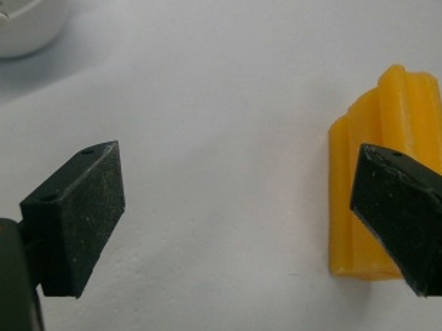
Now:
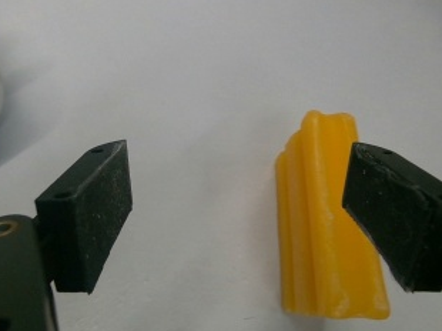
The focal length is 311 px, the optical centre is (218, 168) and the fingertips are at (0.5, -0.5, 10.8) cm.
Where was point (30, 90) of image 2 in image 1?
[90, 18]
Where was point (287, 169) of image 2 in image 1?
[348, 131]
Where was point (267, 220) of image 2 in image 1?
[318, 183]
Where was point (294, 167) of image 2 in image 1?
[363, 126]
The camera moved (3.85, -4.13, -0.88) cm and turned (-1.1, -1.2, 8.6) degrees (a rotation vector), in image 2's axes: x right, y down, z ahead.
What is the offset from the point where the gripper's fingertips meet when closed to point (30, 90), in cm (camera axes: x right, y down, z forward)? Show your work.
Same point in image 1: (90, 18)
Lens distortion: small
With the camera's turn undone = (90, 18) rotated by (1.1, 1.2, -8.6) degrees = (75, 32)
Disparity in y = 32 - 90 = -58 px
Pixels from centre = 32 - 168 = -136 px
Depth = (focal length * move down - pixels from centre * move ahead) / disparity = (311 * (-4.13) - (-136) * (-0.88)) / (-58) = (-1284.43 - 119.68) / (-58) = -1404.11 / (-58) = 24.2 cm
Right of the camera = (x - centre x) * depth / focal length = (30 - 218) * 24.2 / 311 = -14.6 cm
Down from the camera = (y - centre y) * depth / focal length = (90 - 168) * 24.2 / 311 = -6.1 cm
Offset = (right, down, depth) - fingertips = (-14.6, -6.1, 24.2) - (0.5, -0.5, 10.8) = (-15.1, -5.6, 13.4) cm
Between the fingers? no
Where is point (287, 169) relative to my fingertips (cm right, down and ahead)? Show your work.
Same point in image 1: (348, 131)
Lens distortion: small
With the camera's turn undone = (348, 131) rotated by (1.1, 1.2, -8.6) degrees = (349, 105)
Disparity in y = 105 - 169 = -64 px
Pixels from centre = 105 - 168 = -63 px
Depth = (focal length * move down - pixels from centre * move ahead) / disparity = (311 * (-4.13) - (-63) * (-0.88)) / (-64) = (-1284.43 - 55.44) / (-64) = -1339.87 / (-64) = 20.9 cm
Right of the camera = (x - centre x) * depth / focal length = (287 - 218) * 20.9 / 311 = 4.6 cm
Down from the camera = (y - centre y) * depth / focal length = (169 - 168) * 20.9 / 311 = 0.1 cm
Offset = (right, down, depth) - fingertips = (4.6, 0.1, 20.9) - (0.5, -0.5, 10.8) = (4.1, 0.6, 10.1) cm
Between the fingers? no
